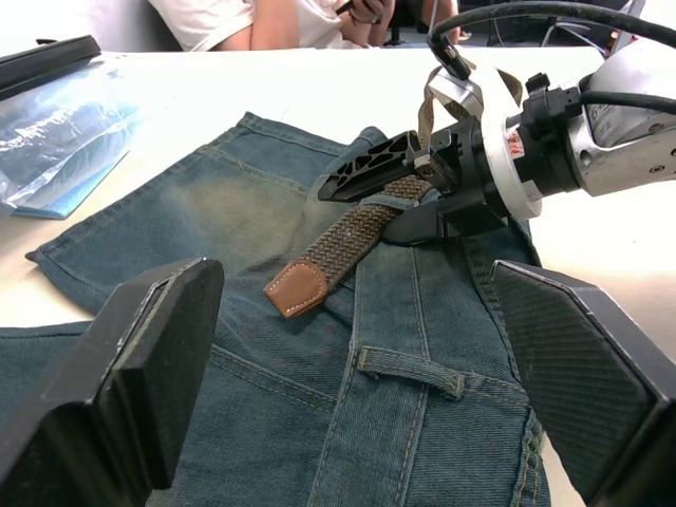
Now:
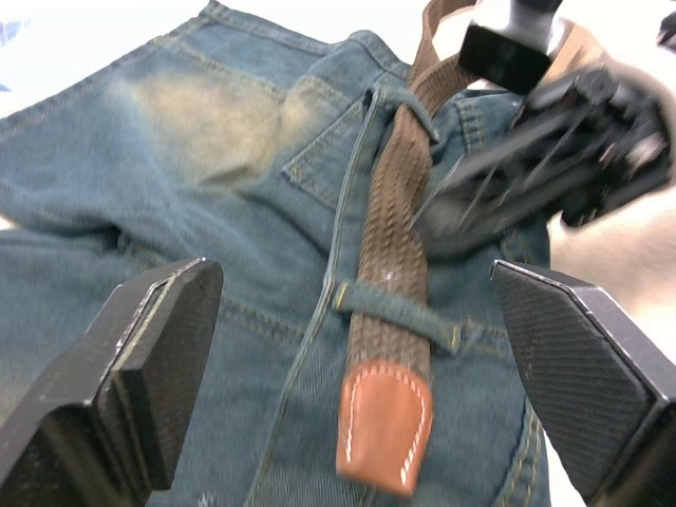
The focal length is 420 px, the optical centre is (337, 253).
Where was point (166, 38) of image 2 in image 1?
[209, 147]
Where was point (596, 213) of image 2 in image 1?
hidden
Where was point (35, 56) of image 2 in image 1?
[103, 172]
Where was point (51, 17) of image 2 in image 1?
[116, 140]
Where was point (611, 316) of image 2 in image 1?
on the gripper
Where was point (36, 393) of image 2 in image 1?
on the gripper
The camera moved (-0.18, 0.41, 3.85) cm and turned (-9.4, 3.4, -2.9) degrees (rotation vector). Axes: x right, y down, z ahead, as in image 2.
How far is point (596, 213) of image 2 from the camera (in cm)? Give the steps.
In image 1: hidden, so can't triangulate
Estimated depth: about 16.8 cm
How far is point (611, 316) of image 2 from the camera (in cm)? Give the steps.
In image 1: it moves with the camera, so can't triangulate
Estimated depth: about 7.0 cm
